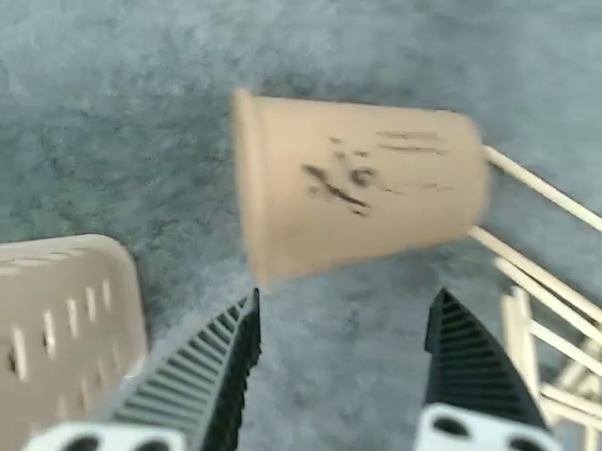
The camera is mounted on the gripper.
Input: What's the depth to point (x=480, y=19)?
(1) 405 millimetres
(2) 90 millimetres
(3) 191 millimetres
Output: 3
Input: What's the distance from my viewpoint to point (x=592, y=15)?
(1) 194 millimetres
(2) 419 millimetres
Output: 1
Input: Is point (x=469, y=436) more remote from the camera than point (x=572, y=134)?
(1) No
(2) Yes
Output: 1
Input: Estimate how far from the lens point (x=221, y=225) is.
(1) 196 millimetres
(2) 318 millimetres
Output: 1
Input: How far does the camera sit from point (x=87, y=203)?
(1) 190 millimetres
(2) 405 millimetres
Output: 1
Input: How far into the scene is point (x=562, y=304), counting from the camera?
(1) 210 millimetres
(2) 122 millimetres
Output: 1
